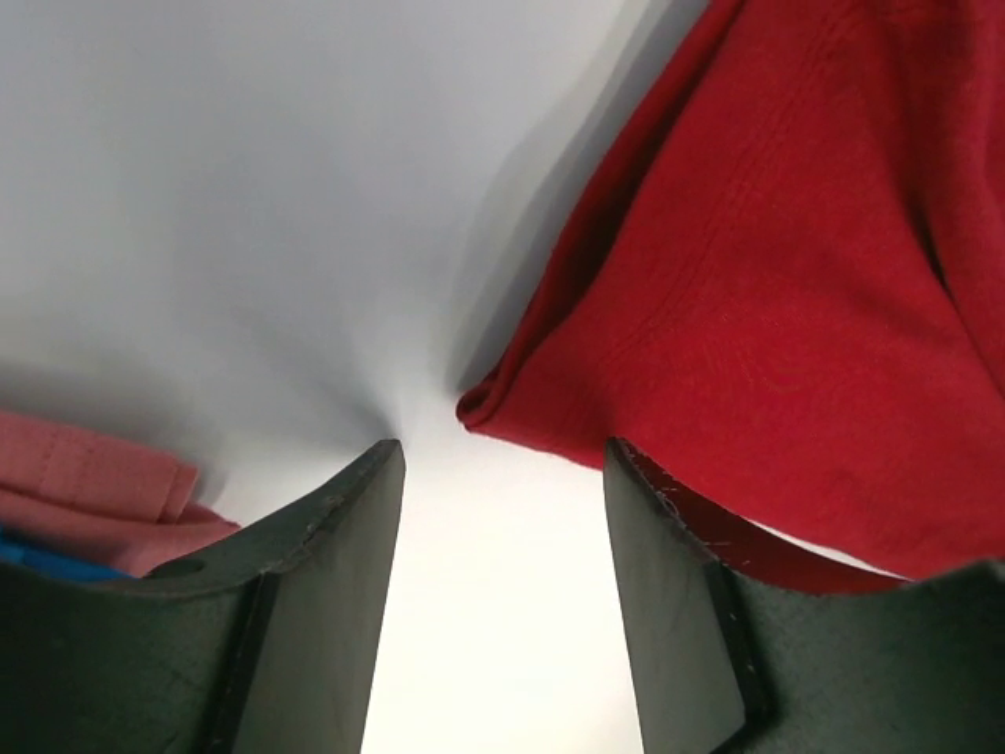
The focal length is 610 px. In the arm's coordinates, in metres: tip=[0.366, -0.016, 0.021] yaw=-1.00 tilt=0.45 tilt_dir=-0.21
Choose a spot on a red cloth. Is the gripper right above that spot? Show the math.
Red cloth: at (99, 498)
Going straight down, the gripper lands at: (496, 445)
Offset right in the image ≈ -0.083 m
Offset up in the image ≈ 0.014 m, ignoring height (the point only appears below the landing spot because of the viewpoint)
Image right, in the arm's axes = (cos(yaw), sin(yaw)) = (cos(-1.00), sin(-1.00)) = (0.540, -0.841)
Image up, in the arm's axes = (-sin(yaw), cos(yaw)) = (0.841, 0.540)
Move = offset right × image right + offset up × image up = -0.083 × (0.540, -0.841) + 0.014 × (0.841, 0.540) = (-0.033, 0.077) m
Goal = tip + move = (0.366, -0.016) + (-0.033, 0.077) = (0.333, 0.061) m
Length of the move = √((-0.033)² + 0.077²) = 0.084 m
Lined up (within 0.02 m)? 0.084 ≥ 0.02, so no
